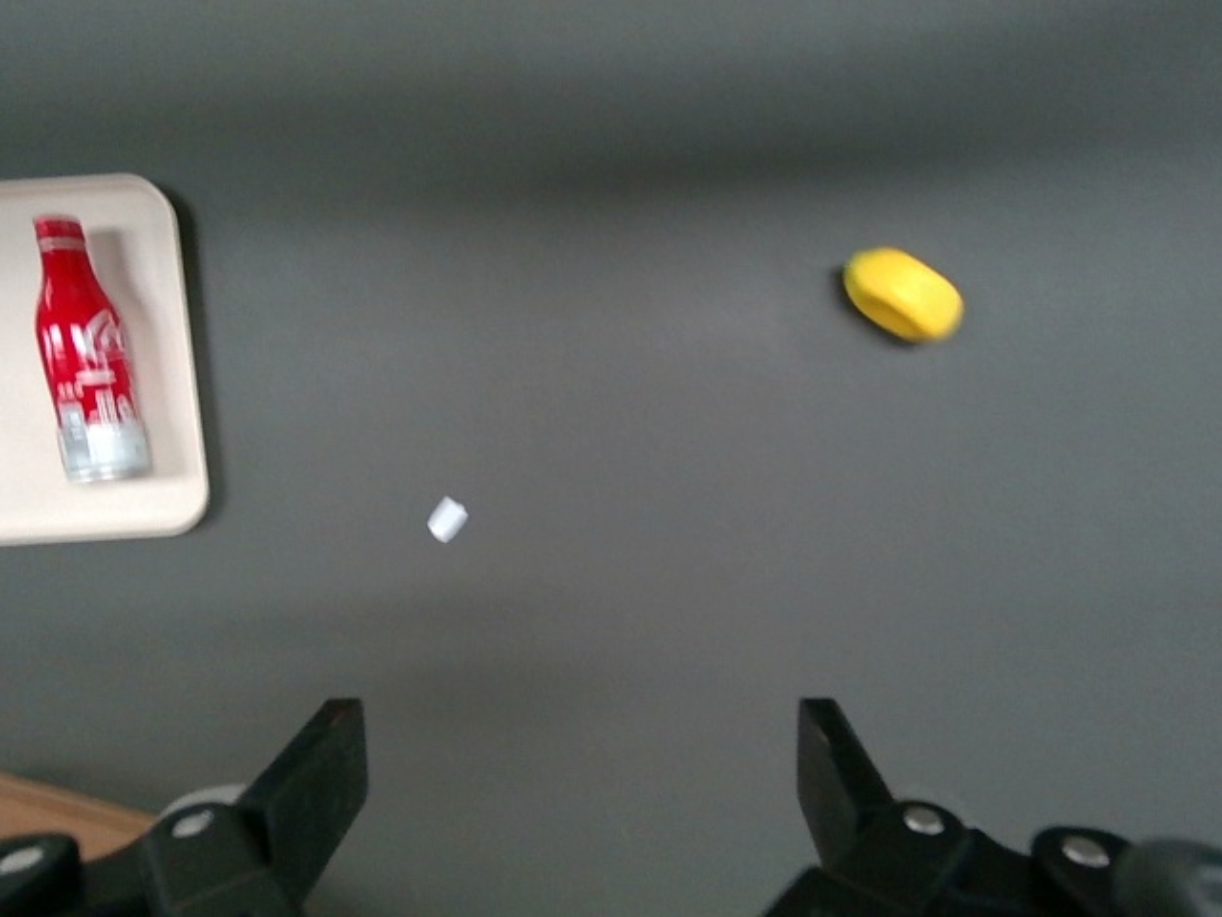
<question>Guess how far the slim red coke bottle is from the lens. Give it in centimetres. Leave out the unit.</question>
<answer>52.5</answer>
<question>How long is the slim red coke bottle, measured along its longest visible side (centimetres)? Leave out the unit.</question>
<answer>19.0</answer>
